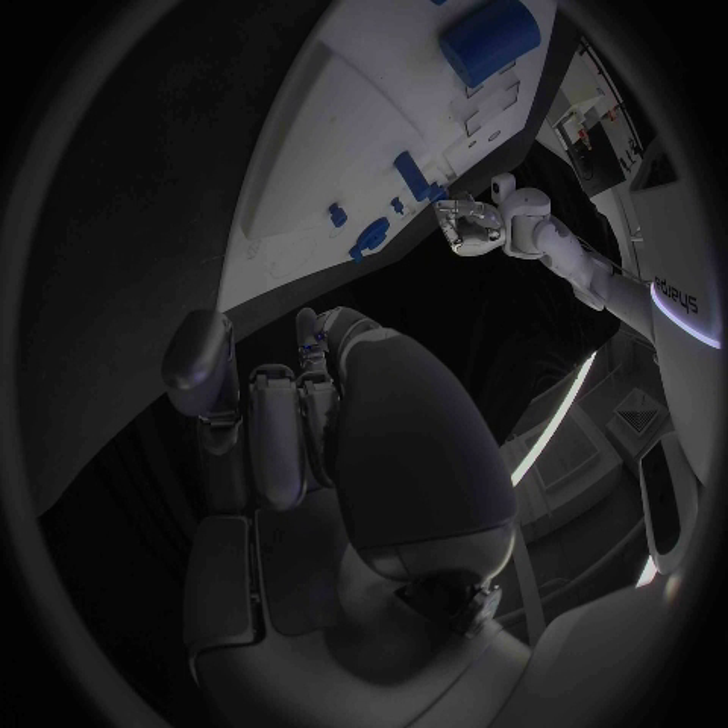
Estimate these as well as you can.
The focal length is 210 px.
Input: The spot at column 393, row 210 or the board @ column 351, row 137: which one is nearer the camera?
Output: the board @ column 351, row 137
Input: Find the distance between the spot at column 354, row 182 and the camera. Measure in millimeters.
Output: 145mm
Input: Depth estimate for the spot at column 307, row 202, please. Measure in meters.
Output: 0.132m
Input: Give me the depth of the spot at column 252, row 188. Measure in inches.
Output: 4.0in
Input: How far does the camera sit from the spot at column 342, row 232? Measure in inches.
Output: 9.9in
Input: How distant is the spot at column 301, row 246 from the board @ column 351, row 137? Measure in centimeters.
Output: 13.1cm
